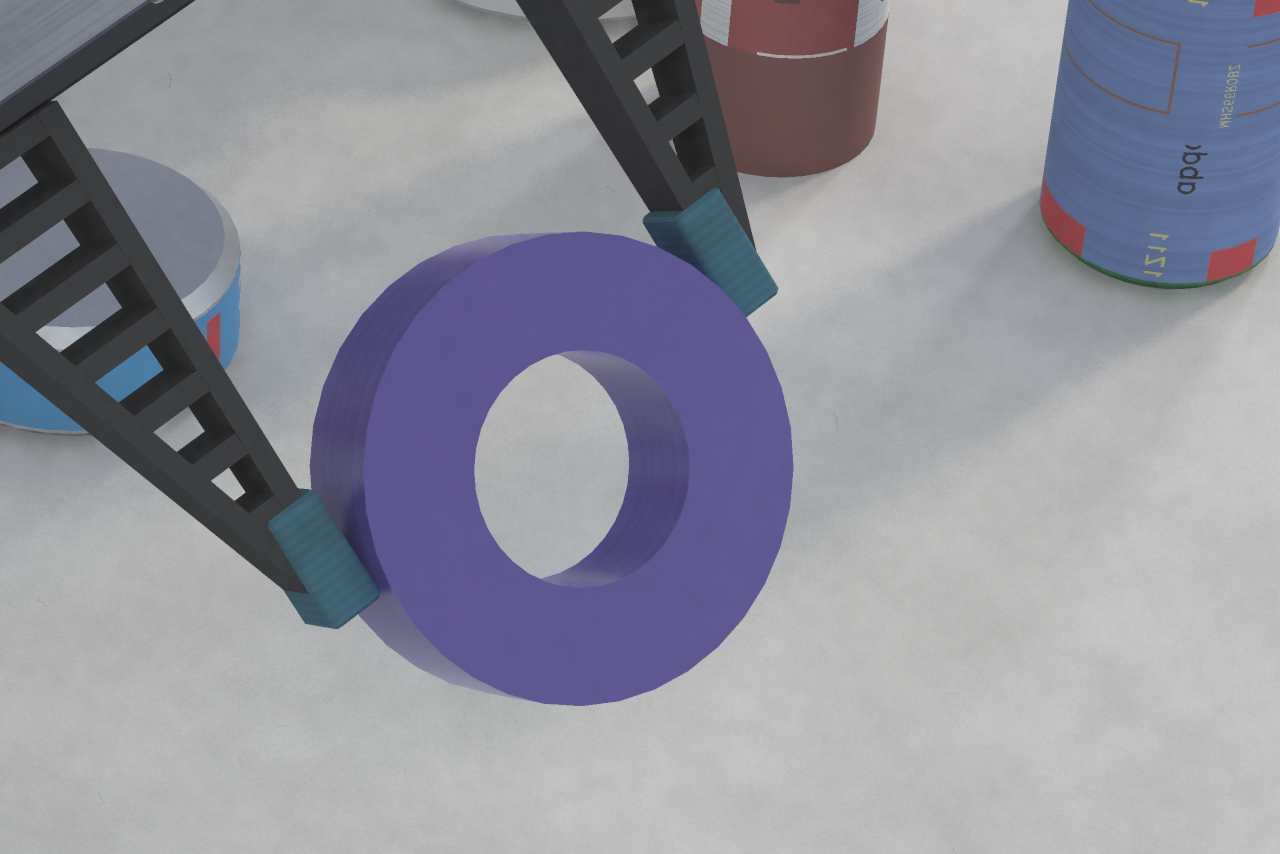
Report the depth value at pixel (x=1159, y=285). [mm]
1260 mm from the camera.

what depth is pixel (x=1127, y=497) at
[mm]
1194 mm or so.

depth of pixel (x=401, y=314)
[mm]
It's roughly 621 mm from the lens.

